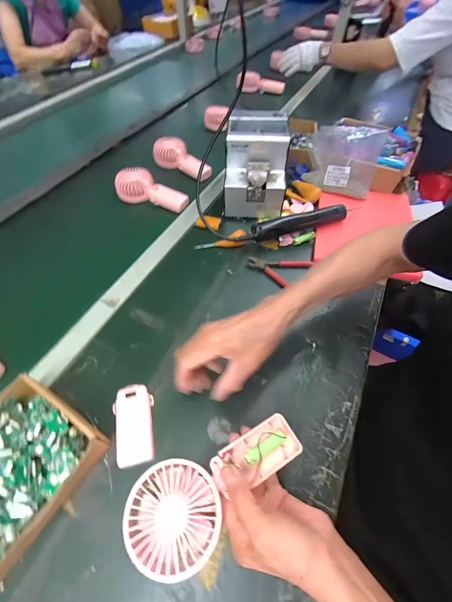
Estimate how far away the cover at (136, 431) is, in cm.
36.3
